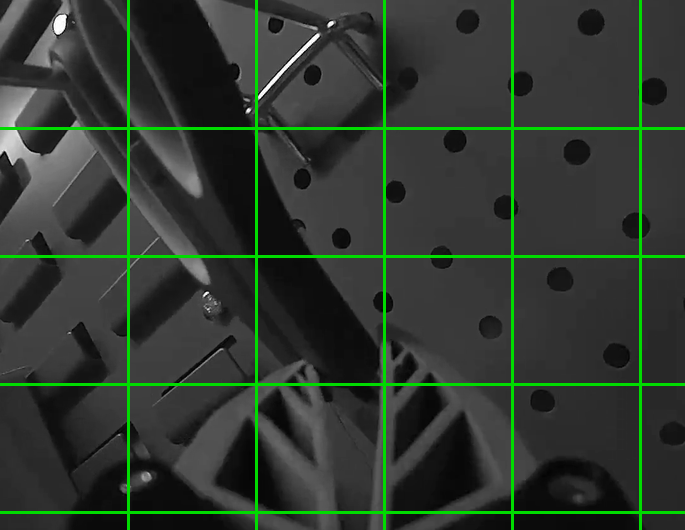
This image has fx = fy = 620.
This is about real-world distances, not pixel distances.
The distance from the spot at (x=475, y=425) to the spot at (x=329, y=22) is 132 mm.
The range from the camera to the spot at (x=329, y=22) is 181 mm.
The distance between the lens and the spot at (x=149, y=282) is 246 mm.
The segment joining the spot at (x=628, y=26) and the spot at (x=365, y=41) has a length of 81 mm.
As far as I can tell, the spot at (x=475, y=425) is 96 mm from the camera.
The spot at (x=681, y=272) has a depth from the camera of 155 mm.
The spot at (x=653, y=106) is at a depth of 153 mm.
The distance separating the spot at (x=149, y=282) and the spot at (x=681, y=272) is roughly 189 mm.
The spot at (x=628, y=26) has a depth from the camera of 153 mm.
